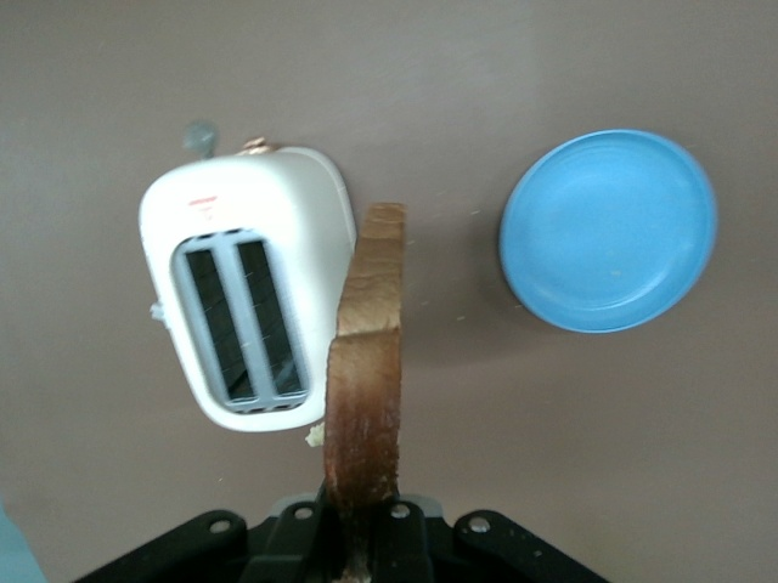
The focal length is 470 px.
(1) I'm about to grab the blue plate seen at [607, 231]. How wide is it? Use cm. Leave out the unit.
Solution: 20.4
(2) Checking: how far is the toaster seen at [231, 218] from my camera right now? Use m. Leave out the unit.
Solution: 0.337
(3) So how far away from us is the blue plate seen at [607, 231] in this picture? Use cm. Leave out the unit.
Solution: 46.9
